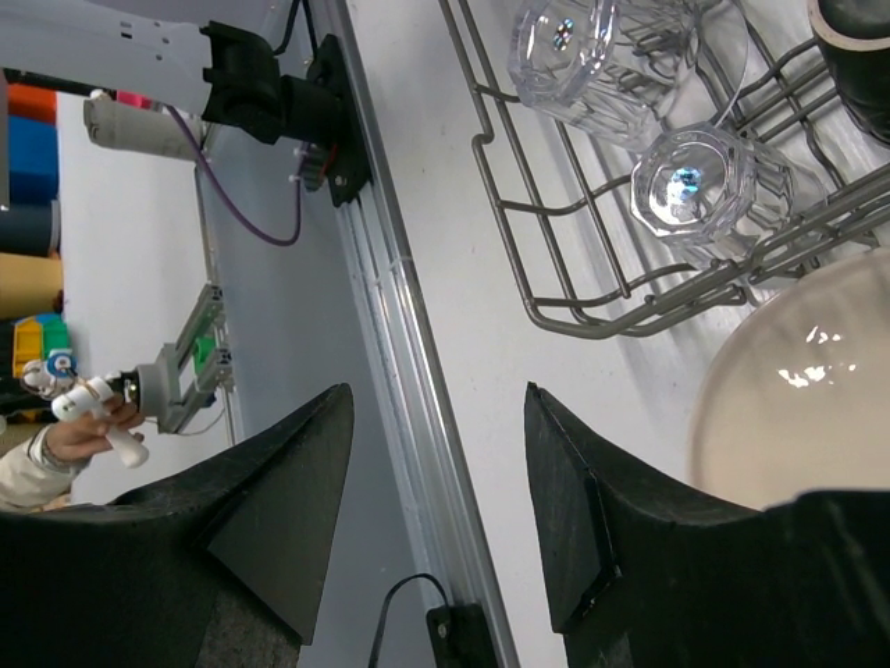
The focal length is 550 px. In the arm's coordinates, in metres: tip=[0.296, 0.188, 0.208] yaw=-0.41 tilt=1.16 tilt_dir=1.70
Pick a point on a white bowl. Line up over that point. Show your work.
White bowl: pixel (793, 409)
Where the gripper would land: (743, 374)
Gap right in the image ≈ 0.022 m
Gap up in the image ≈ -0.016 m
Image right, in the arm's axes = (cos(yaw), sin(yaw)) = (cos(-0.41), sin(-0.41)) = (0.917, -0.399)
Image up, in the arm's axes = (-sin(yaw), cos(yaw)) = (0.399, 0.917)
Move = gap right × image right + gap up × image up = 0.022 × (0.917, -0.399) + (-0.016) × (0.399, 0.917) = (0.014, -0.023) m
Goal = tip + move = (0.296, 0.188) + (0.014, -0.023) = (0.310, 0.165) m
Distance to move = √(0.014² + (-0.023)²) = 0.027 m
Lined up to begin with (within 0.02 m)? 0.027 ≥ 0.02, so no
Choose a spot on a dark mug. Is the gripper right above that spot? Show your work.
Dark mug: pixel (851, 28)
Where the gripper would land: (743, 374)
Gap right in the image ≈ 0.069 m
Gap up in the image ≈ 0.112 m
Image right, in the arm's axes = (cos(yaw), sin(yaw)) = (cos(-0.41), sin(-0.41)) = (0.917, -0.399)
Image up, in the arm's axes = (-sin(yaw), cos(yaw)) = (0.399, 0.917)
Move = gap right × image right + gap up × image up = 0.069 × (0.917, -0.399) + 0.112 × (0.399, 0.917) = (0.108, 0.075) m
Goal = tip + move = (0.296, 0.188) + (0.108, 0.075) = (0.404, 0.263) m
Distance to move = √(0.108² + 0.075²) = 0.131 m
Lined up (within 0.02 m)? 0.131 ≥ 0.02, so no
